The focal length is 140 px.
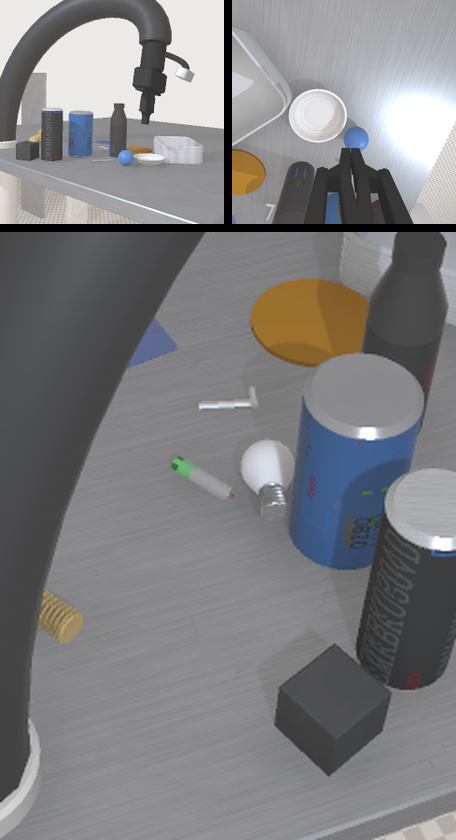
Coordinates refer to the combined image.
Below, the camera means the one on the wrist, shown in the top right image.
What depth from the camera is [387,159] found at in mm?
274

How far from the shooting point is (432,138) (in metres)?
0.273

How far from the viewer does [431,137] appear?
0.891 ft

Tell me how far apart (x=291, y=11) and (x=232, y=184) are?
27.8 centimetres

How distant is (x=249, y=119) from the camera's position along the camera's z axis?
0.678ft

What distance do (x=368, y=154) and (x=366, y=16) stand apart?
0.213 m

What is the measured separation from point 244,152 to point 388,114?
0.780 feet

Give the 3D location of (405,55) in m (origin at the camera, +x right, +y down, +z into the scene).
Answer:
(0.090, -0.082, 0.213)

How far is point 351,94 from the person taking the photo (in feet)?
0.724

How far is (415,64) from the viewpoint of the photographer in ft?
0.721

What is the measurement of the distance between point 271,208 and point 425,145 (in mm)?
312

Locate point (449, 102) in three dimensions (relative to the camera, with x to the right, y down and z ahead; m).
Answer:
(0.181, -0.016, 0.252)

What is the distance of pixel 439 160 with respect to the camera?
1.582 m

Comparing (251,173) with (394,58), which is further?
(251,173)

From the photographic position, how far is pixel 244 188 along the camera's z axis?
0.244m
